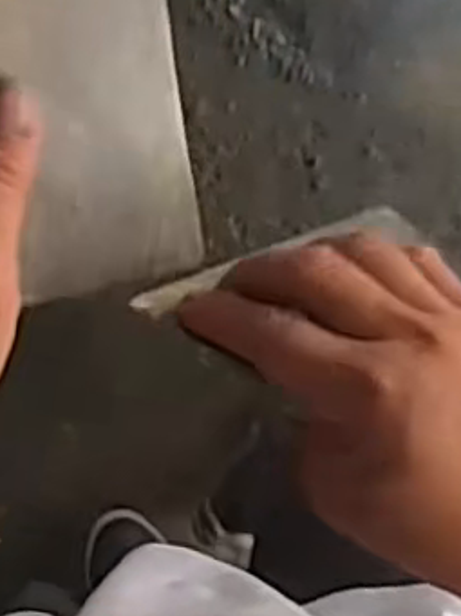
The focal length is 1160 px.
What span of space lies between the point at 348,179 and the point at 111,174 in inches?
40.97

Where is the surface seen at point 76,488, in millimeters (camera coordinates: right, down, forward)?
(-187, 221, 1395)

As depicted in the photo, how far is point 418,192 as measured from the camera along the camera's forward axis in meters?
1.410

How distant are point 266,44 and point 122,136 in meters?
1.086

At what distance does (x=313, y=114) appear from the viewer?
1.456 metres

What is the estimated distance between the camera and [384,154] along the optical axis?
143.3 cm

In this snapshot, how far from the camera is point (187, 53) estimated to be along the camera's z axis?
4.749 feet

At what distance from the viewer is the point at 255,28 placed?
1.462m

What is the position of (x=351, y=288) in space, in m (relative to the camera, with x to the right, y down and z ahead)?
(0.040, -0.006, 0.389)

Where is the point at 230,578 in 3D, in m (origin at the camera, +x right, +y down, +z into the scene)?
(0.000, 0.151, 0.639)

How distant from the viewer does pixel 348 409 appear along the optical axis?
14.80 inches

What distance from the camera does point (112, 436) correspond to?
1409 millimetres

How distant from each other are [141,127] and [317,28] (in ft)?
3.591

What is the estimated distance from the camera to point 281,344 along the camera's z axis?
1.278 feet

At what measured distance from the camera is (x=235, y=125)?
144.9 centimetres

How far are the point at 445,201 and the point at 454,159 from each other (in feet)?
0.184
